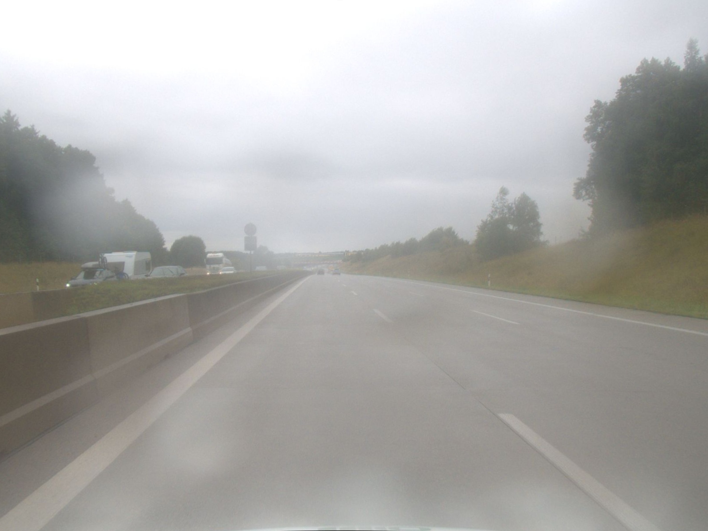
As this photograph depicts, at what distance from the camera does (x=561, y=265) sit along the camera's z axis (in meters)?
54.1

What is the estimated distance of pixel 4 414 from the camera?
5.56 meters

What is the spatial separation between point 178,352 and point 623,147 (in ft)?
216

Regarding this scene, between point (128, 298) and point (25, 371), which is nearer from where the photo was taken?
point (25, 371)

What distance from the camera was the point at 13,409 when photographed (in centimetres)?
575

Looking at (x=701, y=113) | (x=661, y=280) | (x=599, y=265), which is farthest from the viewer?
(x=701, y=113)

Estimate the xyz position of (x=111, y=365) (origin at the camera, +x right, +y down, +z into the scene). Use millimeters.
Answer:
(-2907, 1148, 8514)

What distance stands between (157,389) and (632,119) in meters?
74.9

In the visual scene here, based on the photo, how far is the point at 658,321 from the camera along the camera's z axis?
68.1ft

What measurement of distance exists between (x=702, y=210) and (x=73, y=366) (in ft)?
191

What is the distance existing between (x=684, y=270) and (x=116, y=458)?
33.6 meters

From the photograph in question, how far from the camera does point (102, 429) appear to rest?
6637mm

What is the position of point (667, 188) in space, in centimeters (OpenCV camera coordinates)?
(2688, -628, 6182)

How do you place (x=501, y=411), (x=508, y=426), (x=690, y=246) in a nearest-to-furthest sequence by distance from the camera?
1. (x=508, y=426)
2. (x=501, y=411)
3. (x=690, y=246)

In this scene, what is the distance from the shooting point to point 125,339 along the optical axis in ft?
30.1

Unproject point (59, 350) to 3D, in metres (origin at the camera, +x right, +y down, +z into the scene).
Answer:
(-2.85, 0.78, 6.83)

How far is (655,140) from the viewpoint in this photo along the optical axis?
66.9 m

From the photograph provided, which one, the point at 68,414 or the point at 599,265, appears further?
the point at 599,265

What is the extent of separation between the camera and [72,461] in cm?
559

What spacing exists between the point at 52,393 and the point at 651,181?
207 feet

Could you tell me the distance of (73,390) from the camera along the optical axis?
6881mm

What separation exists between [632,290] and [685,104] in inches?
1250

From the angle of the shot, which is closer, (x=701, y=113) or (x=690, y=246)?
(x=690, y=246)
